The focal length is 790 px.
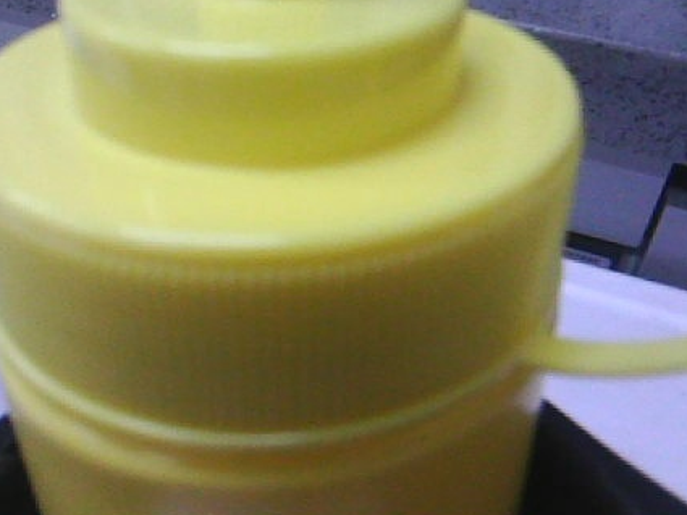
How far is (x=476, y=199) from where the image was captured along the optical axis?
0.072 m

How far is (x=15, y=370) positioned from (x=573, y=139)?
11.9 centimetres

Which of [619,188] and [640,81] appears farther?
[619,188]

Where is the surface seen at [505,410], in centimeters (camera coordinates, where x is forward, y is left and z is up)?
(9.4, -1.8, -1.8)

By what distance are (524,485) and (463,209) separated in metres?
0.053

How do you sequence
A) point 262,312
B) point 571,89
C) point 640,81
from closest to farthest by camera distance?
point 262,312
point 571,89
point 640,81

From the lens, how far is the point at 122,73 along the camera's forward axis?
2.63 inches

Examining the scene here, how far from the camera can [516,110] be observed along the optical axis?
0.375 ft

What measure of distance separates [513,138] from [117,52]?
53 millimetres

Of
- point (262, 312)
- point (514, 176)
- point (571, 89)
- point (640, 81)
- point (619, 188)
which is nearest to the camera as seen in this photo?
point (262, 312)

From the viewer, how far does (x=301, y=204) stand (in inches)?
2.52

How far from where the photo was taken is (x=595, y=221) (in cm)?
34.6

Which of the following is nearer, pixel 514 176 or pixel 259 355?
pixel 259 355

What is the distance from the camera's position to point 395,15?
0.229ft

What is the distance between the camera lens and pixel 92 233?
62 millimetres

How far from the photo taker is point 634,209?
13.26 inches

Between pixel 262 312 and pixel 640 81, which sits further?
pixel 640 81

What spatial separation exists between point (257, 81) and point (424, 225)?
0.059 feet

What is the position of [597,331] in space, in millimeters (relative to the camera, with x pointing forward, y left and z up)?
(311, -95, -28)

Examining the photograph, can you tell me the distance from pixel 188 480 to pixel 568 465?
0.160 feet

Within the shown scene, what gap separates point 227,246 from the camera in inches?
2.40

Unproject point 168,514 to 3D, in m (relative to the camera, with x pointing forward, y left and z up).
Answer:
(0.075, 0.017, -0.024)
